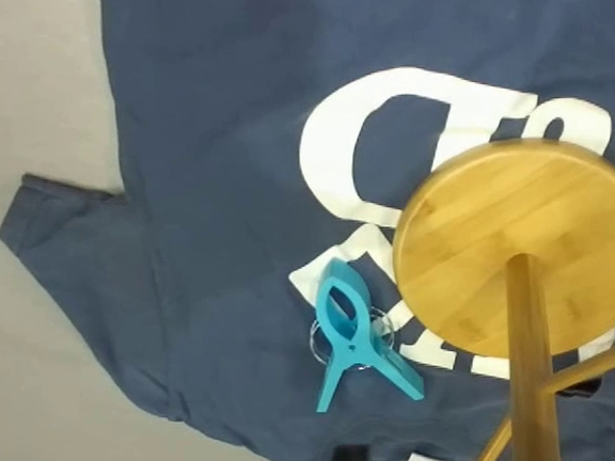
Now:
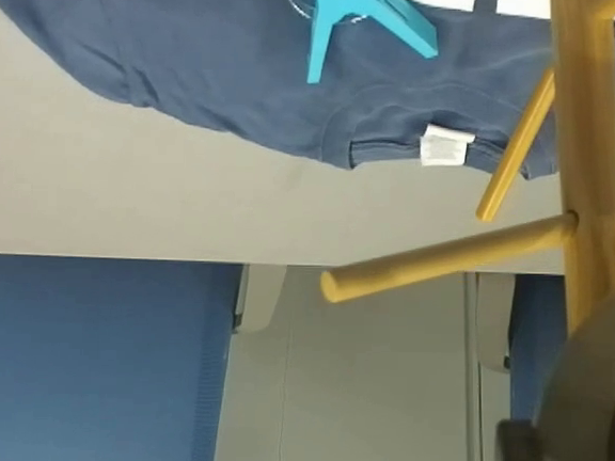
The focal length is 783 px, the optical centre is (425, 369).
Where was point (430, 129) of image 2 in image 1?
[413, 457]
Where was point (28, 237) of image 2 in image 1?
out of view
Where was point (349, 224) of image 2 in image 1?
out of view
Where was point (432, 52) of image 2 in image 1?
[420, 396]
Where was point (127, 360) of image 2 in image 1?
out of view
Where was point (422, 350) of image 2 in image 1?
out of view
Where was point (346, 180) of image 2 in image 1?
out of view
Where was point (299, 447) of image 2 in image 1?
out of view
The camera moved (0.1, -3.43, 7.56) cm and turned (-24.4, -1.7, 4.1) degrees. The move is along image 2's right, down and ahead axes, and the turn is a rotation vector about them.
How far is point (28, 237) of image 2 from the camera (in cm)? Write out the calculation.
Same point in image 1: out of view, so can't triangulate
Depth by eye ≈ 72.8 cm
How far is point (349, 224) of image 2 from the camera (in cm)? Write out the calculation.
Same point in image 1: out of view, so can't triangulate
Depth by eye ≈ 70.3 cm
